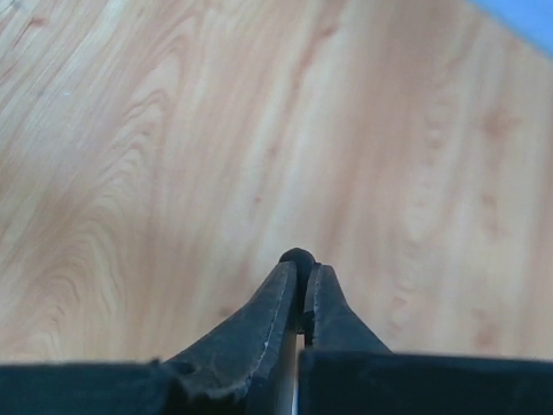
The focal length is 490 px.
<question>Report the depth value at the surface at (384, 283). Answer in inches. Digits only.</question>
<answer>13.9</answer>
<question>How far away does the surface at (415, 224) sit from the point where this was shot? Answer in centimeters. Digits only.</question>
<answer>37.4</answer>
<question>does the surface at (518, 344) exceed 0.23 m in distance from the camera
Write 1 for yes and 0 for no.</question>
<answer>1</answer>
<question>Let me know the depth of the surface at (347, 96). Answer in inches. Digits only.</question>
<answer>14.8</answer>
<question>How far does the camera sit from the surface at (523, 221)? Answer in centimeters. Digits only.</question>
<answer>41.4</answer>
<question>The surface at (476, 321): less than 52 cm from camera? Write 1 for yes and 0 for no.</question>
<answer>1</answer>
